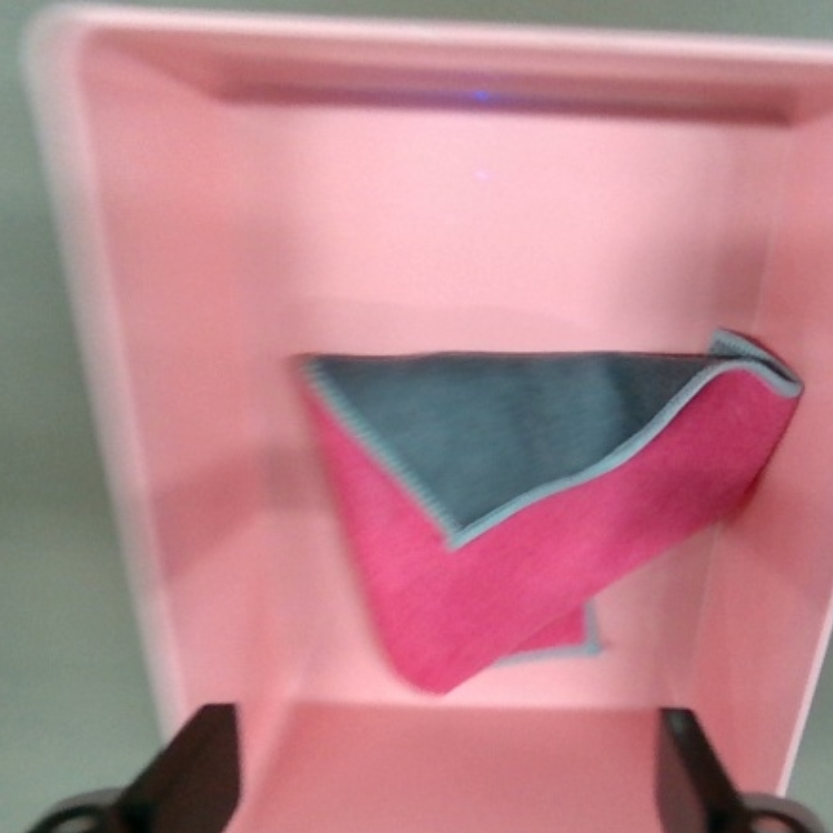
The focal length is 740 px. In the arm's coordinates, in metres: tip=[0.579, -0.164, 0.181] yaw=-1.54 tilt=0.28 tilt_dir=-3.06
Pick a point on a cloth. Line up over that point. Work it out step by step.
Cloth: pixel (539, 516)
Where the gripper would land: (469, 444)
Gap right in the picture ~ 0.030 m
Gap up in the picture ~ -0.036 m
Picture right, in the arm's axes = (cos(yaw), sin(yaw)) = (cos(-1.54), sin(-1.54)) = (0.031, -1.000)
Picture up, in the arm's axes = (-sin(yaw), cos(yaw)) = (1.000, 0.031)
Move = gap right * picture right + gap up * picture up = 0.030 * (0.031, -1.000) + (-0.036) * (1.000, 0.031) = (-0.035, -0.031) m
Target = tip + move = (0.579, -0.164) + (-0.035, -0.031) = (0.544, -0.195) m
Distance to move = sqrt((-0.035)**2 + (-0.031)**2) = 0.047 m
Lined up before the move (within 0.02 m)? 0.047 >= 0.02, so no
